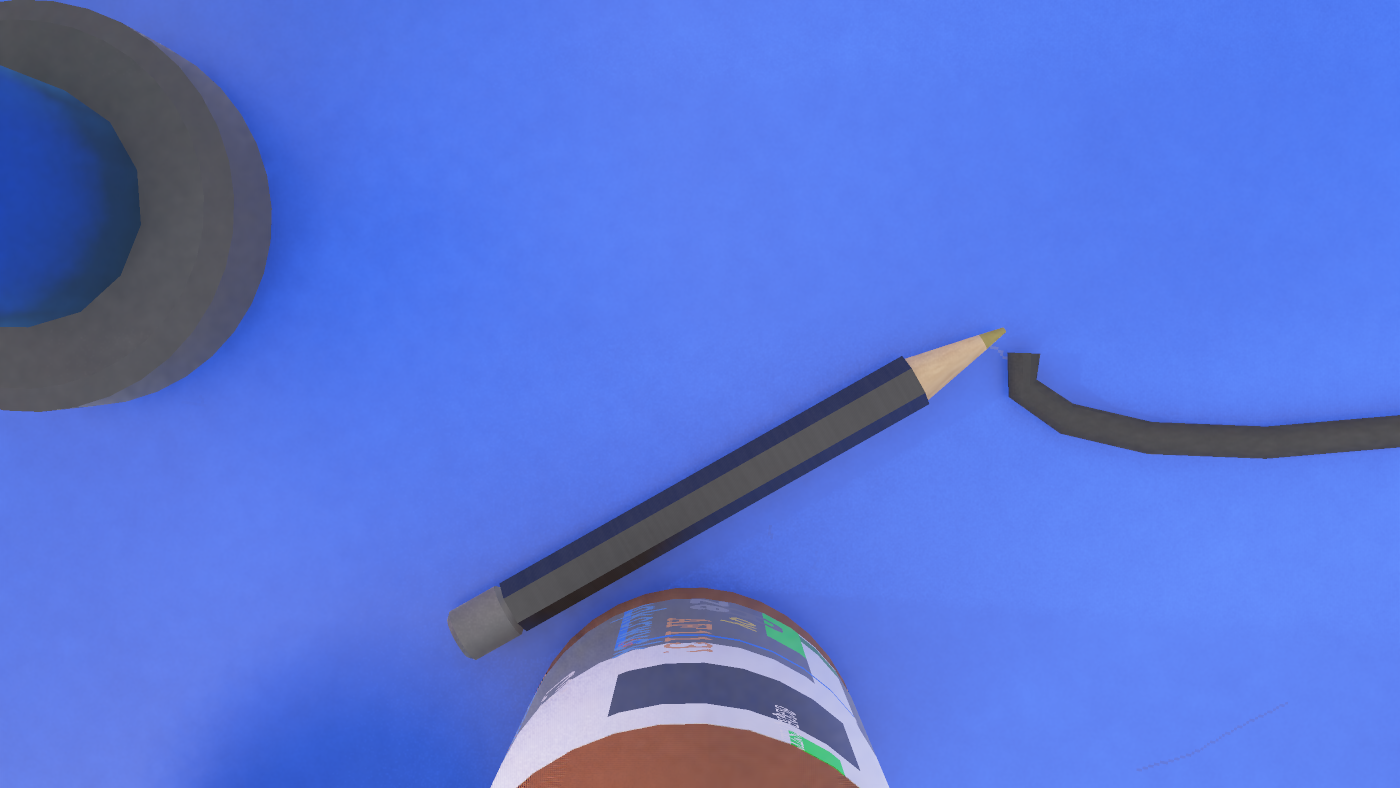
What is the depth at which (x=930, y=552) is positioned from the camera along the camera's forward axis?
0.341m

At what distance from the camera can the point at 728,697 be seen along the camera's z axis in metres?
0.238

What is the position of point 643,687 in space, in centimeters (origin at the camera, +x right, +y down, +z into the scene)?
(-0.8, 4.0, 24.6)

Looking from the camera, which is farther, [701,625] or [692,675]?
[701,625]

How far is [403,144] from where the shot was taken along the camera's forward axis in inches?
13.33

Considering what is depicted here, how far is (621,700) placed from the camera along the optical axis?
240 millimetres

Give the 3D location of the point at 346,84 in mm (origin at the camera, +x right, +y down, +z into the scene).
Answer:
(-65, -57, 338)

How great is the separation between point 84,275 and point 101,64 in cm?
3.9

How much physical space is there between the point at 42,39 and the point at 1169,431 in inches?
8.20

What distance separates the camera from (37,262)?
26.6 cm

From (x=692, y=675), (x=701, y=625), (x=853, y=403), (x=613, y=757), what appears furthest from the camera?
(x=853, y=403)

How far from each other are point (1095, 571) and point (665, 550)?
0.080 metres

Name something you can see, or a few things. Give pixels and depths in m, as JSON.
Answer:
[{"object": "pencil", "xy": [709, 496], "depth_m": 0.331}]

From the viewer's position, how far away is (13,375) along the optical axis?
0.305 metres

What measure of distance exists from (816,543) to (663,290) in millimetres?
55

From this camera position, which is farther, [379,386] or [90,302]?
[379,386]

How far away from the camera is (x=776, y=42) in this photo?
0.338 m

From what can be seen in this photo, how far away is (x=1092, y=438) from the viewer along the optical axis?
0.335 m
